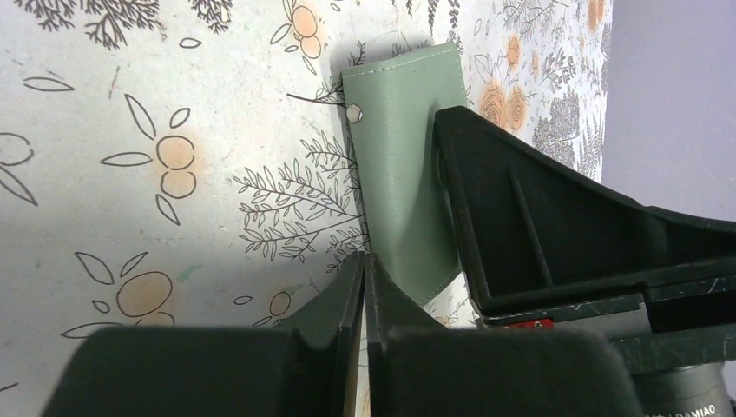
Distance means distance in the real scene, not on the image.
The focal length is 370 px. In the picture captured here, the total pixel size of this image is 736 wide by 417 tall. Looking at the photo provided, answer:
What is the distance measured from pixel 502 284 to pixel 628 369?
0.143ft

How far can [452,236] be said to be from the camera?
178mm

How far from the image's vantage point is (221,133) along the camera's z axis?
0.105m

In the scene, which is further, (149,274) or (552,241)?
(552,241)

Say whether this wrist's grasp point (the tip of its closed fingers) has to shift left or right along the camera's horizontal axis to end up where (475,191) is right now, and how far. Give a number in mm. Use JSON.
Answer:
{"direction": "right", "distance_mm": 43}

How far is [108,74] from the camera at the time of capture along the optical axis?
83 mm

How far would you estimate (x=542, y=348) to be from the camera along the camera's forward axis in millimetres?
33

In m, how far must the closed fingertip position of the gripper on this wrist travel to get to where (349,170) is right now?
0.036

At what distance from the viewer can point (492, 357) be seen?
32 mm

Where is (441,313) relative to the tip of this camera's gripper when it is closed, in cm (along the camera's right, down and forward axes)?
(4.3, 3.9, 6.4)

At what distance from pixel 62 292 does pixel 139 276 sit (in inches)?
0.60

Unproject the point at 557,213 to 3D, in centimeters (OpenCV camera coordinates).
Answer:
(6.9, 0.0, 13.6)

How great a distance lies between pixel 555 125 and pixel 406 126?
255 mm

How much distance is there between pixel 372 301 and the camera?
94 millimetres

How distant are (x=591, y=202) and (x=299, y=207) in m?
0.105

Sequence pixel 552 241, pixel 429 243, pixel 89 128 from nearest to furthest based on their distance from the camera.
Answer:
pixel 89 128 < pixel 552 241 < pixel 429 243

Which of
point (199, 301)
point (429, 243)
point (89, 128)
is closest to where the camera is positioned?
point (89, 128)

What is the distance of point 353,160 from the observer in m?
0.146

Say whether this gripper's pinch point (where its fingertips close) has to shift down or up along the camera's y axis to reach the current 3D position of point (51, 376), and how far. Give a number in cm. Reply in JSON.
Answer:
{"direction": "down", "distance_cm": 1.7}

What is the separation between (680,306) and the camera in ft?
0.405

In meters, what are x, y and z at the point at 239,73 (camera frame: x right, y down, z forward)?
(-0.037, -0.040, 0.107)

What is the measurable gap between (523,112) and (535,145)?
1.54 inches

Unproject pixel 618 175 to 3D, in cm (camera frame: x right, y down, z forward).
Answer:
(36.9, -5.5, 54.8)

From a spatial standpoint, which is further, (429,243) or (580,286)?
(429,243)

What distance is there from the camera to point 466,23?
0.200 metres

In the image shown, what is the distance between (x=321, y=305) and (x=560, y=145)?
340mm

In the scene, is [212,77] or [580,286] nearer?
[212,77]
